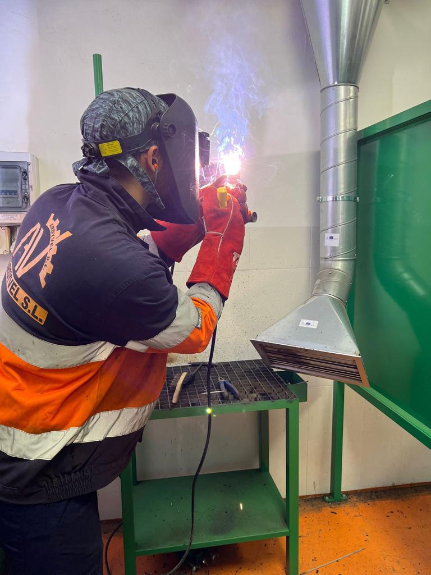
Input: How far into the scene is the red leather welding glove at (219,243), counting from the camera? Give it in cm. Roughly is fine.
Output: 125 cm
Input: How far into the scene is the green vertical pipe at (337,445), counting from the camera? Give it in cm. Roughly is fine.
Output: 202 cm
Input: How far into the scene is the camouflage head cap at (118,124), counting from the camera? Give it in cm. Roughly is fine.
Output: 106 cm
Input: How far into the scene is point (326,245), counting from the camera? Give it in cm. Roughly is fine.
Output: 176 cm
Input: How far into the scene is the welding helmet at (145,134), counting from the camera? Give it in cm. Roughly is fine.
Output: 109 cm
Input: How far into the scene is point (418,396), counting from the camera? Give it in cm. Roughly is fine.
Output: 155 cm
